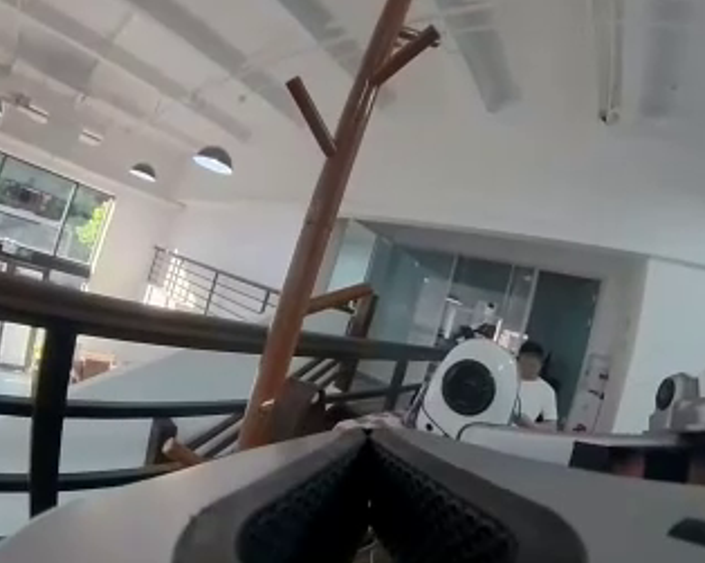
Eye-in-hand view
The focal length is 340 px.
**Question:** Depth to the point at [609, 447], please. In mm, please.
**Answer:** About 116mm from the camera.

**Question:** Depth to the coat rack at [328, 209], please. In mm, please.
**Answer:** About 354mm from the camera.

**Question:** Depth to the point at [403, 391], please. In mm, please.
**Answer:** About 1658mm from the camera.

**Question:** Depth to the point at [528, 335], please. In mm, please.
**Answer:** About 4247mm from the camera.

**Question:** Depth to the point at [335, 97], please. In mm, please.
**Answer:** About 4034mm from the camera.

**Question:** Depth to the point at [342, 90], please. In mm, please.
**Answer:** About 3889mm from the camera.

